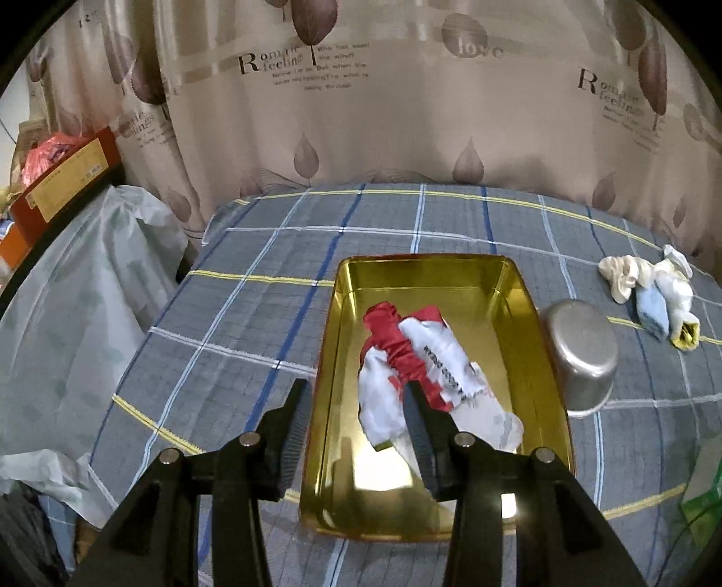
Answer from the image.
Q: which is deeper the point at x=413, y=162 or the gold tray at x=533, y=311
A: the point at x=413, y=162
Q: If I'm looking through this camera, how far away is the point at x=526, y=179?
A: ~36.0 centimetres
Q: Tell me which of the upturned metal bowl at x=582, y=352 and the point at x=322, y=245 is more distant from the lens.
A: the point at x=322, y=245
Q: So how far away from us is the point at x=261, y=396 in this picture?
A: ~23.0 centimetres
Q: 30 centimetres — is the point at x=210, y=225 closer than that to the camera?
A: no
